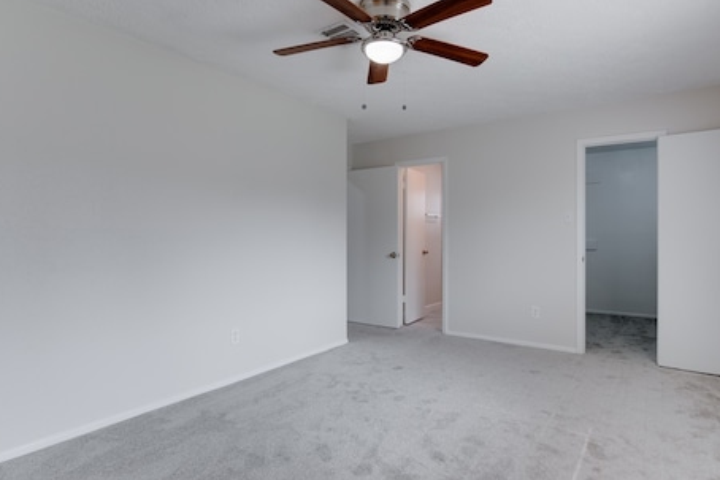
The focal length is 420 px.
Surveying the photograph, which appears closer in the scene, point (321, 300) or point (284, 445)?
point (284, 445)

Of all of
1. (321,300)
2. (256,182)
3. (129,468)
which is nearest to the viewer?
(129,468)

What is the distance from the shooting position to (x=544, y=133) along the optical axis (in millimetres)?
4124

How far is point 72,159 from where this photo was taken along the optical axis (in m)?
2.40

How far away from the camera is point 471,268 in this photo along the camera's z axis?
15.1 feet

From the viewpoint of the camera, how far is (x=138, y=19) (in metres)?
2.43

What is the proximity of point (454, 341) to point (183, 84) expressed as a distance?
11.2 ft

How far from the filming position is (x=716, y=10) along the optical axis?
87.8 inches

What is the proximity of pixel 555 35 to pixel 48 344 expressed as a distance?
338cm

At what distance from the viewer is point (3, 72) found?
2168mm

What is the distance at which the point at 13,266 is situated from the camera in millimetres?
2191

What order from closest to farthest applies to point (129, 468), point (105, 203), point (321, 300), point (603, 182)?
point (129, 468)
point (105, 203)
point (321, 300)
point (603, 182)

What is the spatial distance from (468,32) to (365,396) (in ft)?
8.00

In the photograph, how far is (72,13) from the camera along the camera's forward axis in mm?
2365

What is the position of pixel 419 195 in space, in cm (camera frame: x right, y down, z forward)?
(81, -60, 568)

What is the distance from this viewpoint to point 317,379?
129 inches

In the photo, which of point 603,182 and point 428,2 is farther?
point 603,182

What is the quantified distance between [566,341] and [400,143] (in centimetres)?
284

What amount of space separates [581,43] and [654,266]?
426 centimetres

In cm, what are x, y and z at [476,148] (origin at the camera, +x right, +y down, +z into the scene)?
(127, -100, 454)

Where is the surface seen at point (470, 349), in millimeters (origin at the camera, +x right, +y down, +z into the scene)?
(1084, 1067, 4116)

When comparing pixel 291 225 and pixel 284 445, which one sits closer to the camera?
pixel 284 445

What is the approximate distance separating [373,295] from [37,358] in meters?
3.52
